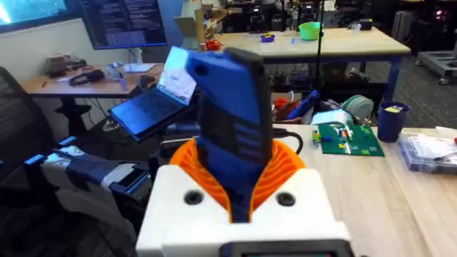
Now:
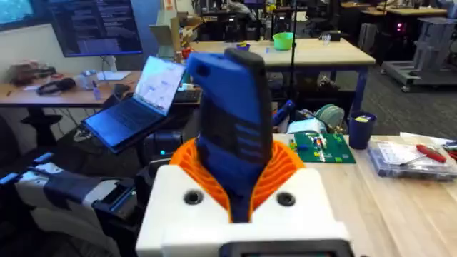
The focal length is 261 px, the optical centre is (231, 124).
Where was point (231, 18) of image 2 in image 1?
[256, 9]
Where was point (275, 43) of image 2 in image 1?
[301, 33]
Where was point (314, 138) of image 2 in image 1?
[339, 130]
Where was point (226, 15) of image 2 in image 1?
[251, 6]
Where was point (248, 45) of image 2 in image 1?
[273, 36]
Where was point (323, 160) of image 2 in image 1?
[349, 153]
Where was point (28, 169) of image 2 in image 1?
[53, 151]
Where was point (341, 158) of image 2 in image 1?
[368, 150]
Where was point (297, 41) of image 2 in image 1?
[324, 30]
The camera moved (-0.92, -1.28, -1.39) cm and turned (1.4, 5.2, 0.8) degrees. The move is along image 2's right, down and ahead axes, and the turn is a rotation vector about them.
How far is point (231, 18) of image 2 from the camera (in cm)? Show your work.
Same point in image 1: (256, 9)
Lens distortion: small
Corrected for the turn = (256, 9) rotated by (-1.4, -5.2, -0.8) degrees = (231, 17)
Parallax in y = 17 - 18 = -1 px, too small to triangulate
Estimated depth ≈ 273.5 cm
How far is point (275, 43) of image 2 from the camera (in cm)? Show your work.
Same point in image 1: (301, 33)
Lens distortion: small
Corrected for the turn = (301, 33) rotated by (-1.4, -5.2, -0.8) degrees = (275, 41)
Parallax in y = 41 - 43 = -2 px, too small to triangulate
Estimated depth ≈ 244.3 cm
